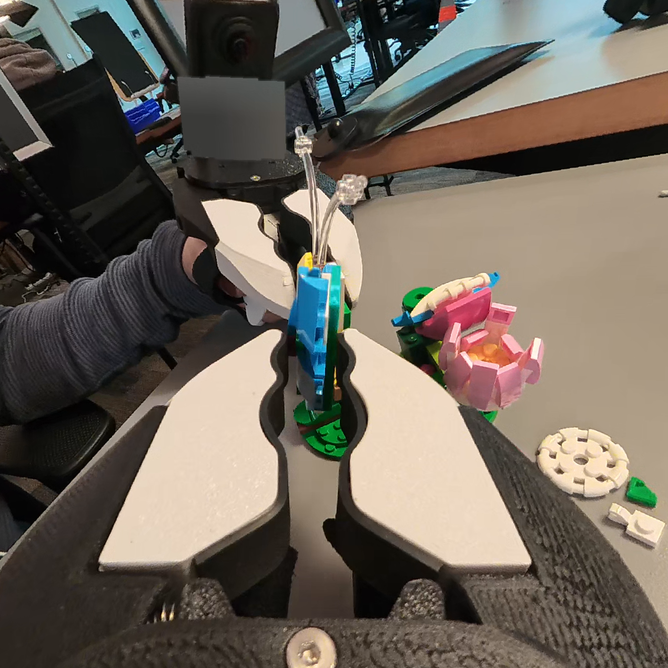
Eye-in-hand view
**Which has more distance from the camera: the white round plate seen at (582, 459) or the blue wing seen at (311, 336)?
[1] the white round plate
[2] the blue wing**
[1]

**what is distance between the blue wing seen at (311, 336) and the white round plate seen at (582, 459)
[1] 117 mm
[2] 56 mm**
[1]

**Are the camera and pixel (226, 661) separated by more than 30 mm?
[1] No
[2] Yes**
[2]

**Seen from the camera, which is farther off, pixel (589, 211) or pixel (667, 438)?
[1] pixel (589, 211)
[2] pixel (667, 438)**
[1]

